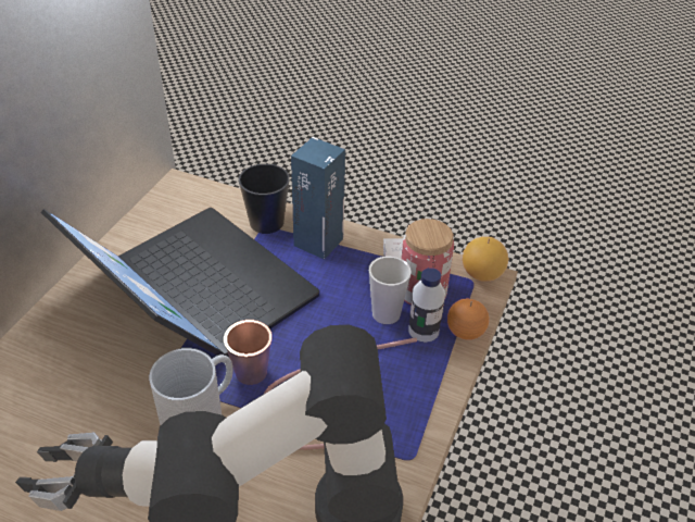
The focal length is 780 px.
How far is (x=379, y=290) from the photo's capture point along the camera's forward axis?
1.235m

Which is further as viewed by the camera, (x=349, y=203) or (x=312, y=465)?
(x=349, y=203)

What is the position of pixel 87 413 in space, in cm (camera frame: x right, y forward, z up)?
(-38.3, 115.4, -22.5)

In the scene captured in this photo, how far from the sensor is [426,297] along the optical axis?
3.953 ft

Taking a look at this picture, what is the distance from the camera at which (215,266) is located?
136.5cm

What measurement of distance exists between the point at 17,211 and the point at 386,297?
23.05 inches

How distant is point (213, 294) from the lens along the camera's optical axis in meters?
1.318

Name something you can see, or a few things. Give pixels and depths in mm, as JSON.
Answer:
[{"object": "jar", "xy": [427, 251], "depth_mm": 1232}, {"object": "cup", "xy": [388, 294], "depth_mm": 1234}, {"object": "laptop", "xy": [201, 277], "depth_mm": 1344}]

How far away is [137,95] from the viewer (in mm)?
1408

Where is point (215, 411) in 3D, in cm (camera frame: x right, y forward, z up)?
(-18.6, 110.3, -21.2)

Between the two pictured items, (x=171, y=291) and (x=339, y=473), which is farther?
(x=171, y=291)

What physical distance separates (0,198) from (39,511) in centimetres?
45.5

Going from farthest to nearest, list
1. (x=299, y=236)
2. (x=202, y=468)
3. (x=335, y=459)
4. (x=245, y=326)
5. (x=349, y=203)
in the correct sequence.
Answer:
(x=349, y=203) > (x=299, y=236) > (x=245, y=326) > (x=335, y=459) > (x=202, y=468)

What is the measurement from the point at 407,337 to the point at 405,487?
27.2 centimetres

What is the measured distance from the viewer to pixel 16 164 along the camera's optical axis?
3.852 ft

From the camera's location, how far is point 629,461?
217.7cm

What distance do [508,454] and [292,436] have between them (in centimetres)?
150.6

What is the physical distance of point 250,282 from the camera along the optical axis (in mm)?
1341
